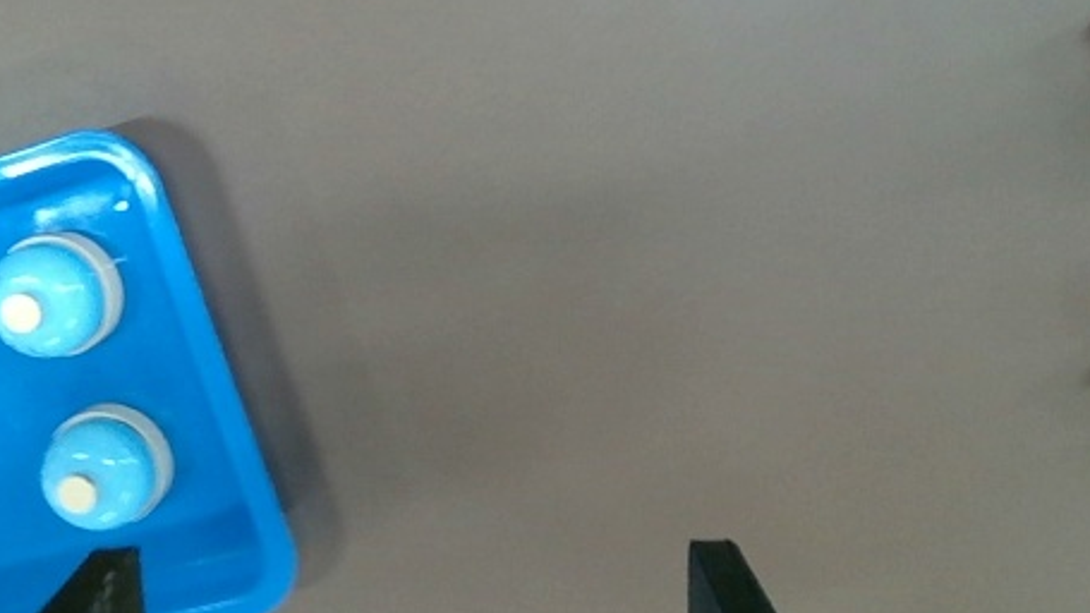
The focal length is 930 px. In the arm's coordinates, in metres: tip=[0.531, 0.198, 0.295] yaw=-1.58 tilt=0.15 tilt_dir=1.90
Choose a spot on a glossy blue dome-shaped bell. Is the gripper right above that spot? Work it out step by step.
Glossy blue dome-shaped bell: at (53, 293)
Spot straight below the gripper: (534, 245)
Offset right in the picture ≈ -0.231 m
Offset up in the picture ≈ -0.019 m
Picture right, in the arm's axes = (cos(yaw), sin(yaw)) = (cos(-1.58), sin(-1.58)) = (-0.009, -1.000)
Picture up, in the arm's axes = (-sin(yaw), cos(yaw)) = (1.000, -0.009)
Move = offset right × picture right + offset up × picture up = -0.231 × (-0.009, -1.000) + (-0.019) × (1.000, -0.009) = (-0.017, 0.231) m
Target = tip + move = (0.531, 0.198) + (-0.017, 0.231) = (0.514, 0.429) m
Distance to move = √((-0.017)² + 0.231²) = 0.232 m
Lined up (within 0.02 m)? 0.232 ≥ 0.02, so no
